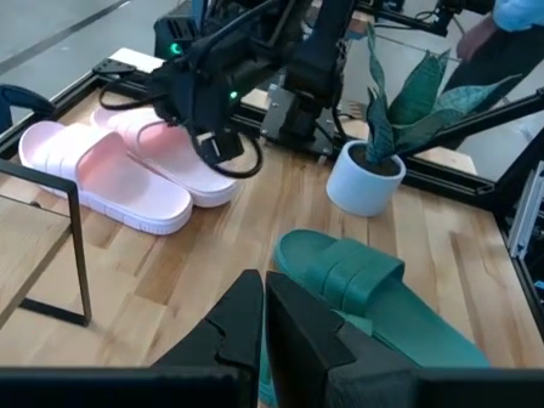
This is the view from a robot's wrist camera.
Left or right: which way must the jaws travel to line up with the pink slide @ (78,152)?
left
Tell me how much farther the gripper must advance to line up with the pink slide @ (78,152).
38.1 cm
